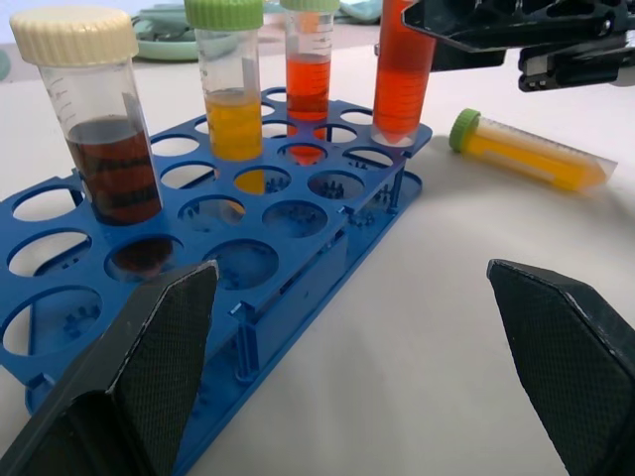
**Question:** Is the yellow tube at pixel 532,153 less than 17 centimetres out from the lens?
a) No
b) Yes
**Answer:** a) No

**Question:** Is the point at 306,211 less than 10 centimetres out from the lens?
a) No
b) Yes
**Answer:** a) No

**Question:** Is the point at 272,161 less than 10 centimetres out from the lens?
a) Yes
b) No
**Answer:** b) No

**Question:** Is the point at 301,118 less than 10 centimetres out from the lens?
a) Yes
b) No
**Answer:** b) No

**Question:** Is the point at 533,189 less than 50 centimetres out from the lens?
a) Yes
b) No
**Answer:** a) Yes

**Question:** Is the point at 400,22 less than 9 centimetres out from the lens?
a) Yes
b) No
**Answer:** b) No

